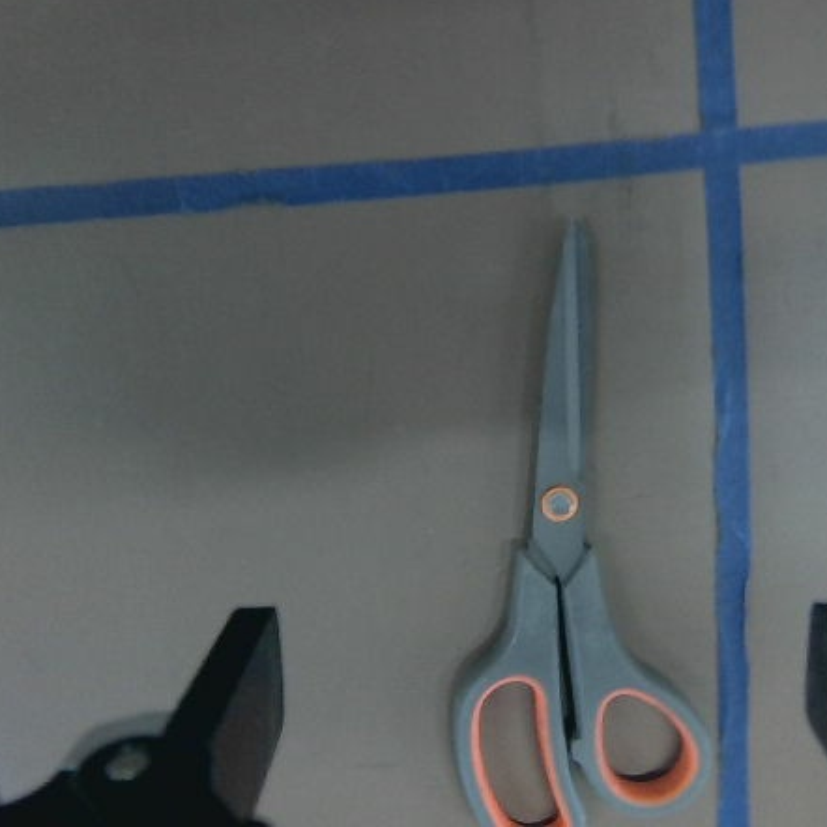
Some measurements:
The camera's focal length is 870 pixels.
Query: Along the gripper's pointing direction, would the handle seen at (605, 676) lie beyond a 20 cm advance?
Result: No.
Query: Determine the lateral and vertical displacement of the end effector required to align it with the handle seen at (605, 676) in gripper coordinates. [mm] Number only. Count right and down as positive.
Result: +28, +41
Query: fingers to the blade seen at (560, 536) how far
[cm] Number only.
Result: 9.2
